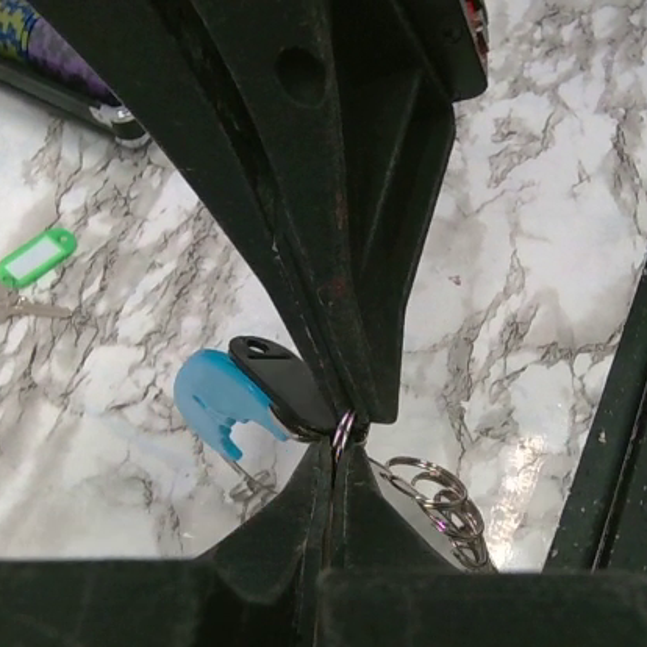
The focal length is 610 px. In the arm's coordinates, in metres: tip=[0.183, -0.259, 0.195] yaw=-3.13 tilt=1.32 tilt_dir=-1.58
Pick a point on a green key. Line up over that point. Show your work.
Green key: at (53, 246)
Spot straight below the gripper: (324, 570)
Gap right in the image: about -0.167 m
Gap up in the image: about 0.183 m
Image right, in the arm's axes = (cos(yaw), sin(yaw)) = (cos(-3.13), sin(-3.13)) = (-1.000, -0.012)
Image up, in the arm's axes = (-sin(yaw), cos(yaw)) = (0.012, -1.000)
Move = gap right * image right + gap up * image up = -0.167 * (-1.000, -0.012) + 0.183 * (0.012, -1.000) = (0.169, -0.181) m
Goal = tip + move = (0.183, -0.259) + (0.169, -0.181) = (0.352, -0.440) m
Distance to move = sqrt(0.169^2 + (-0.181)^2) = 0.248 m
Already lined up (within 0.02 m)? 0.248 >= 0.02, so no
